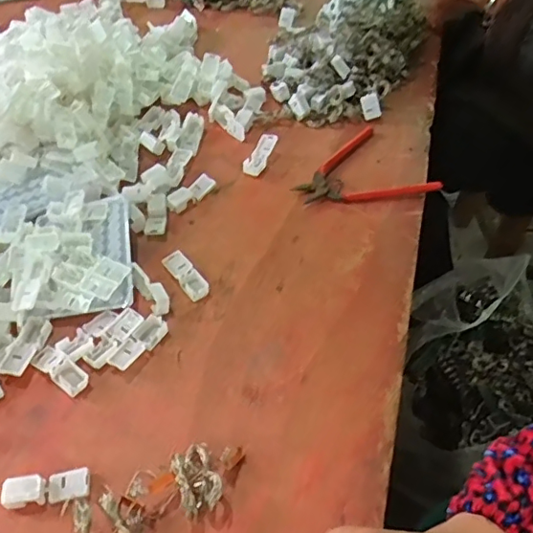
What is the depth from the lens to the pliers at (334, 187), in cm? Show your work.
Edge pixels: (304, 196), (441, 183)
True size across the line of sight ≈ 14.8 cm
Size in pixels = √((441 − 304)² + (196 − 183)²) = 138 px
Focal length ≈ 540 px
Depth = focal length × true size / size in pixels = 540 × 14.8 / 138 = 57.9 cm
